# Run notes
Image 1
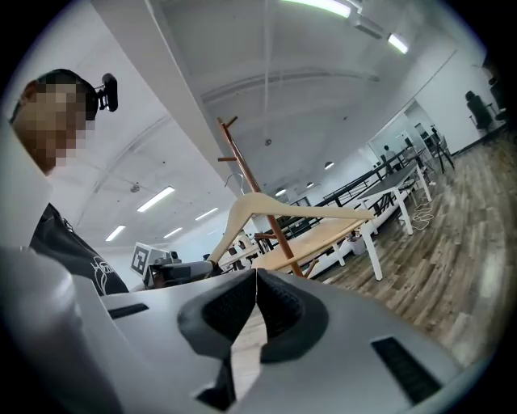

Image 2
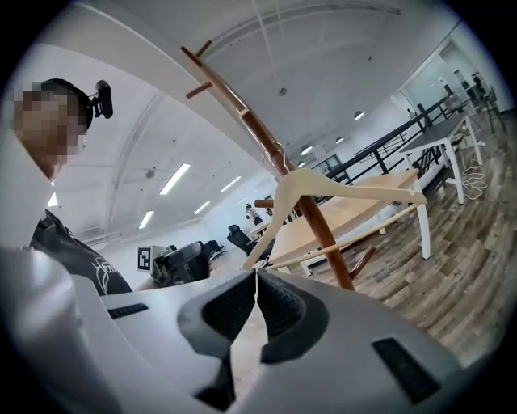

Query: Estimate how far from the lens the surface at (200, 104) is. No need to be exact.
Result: Looks like 3 feet.
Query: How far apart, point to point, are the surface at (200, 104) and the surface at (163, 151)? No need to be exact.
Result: I'd say 8 feet.
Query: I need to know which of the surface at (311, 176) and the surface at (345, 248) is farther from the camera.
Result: The surface at (345, 248) is the farther one.
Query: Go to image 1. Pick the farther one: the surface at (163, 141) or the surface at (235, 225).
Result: The surface at (163, 141), by depth.
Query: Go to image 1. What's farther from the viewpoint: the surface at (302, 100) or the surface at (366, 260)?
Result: I think the surface at (302, 100).
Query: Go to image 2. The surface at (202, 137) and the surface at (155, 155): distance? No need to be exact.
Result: It comes to 4 feet.
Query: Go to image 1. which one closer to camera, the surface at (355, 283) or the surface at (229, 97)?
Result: The nearer one is the surface at (355, 283).
